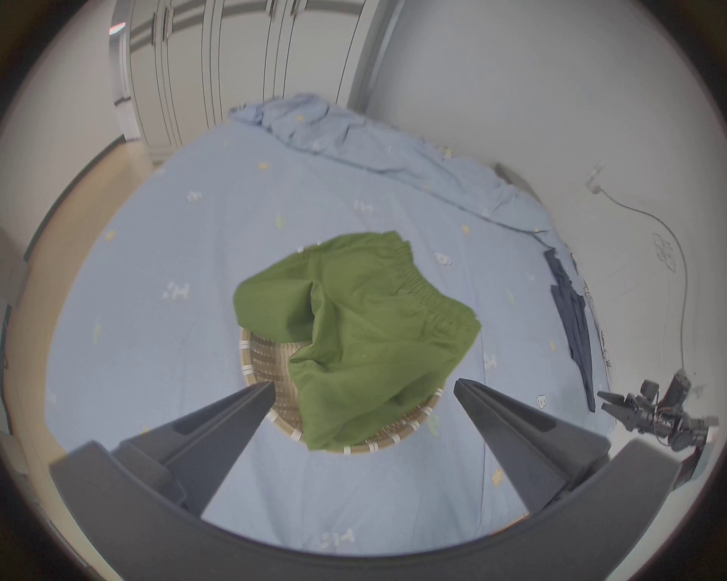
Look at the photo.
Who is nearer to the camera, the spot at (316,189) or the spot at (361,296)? the spot at (361,296)
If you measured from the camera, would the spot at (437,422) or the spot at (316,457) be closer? the spot at (316,457)
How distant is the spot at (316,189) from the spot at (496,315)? 532 mm
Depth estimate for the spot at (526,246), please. 654 mm
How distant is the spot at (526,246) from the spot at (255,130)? 1141 mm
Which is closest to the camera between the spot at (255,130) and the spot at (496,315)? the spot at (496,315)
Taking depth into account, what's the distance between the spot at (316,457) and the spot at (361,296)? 231 mm
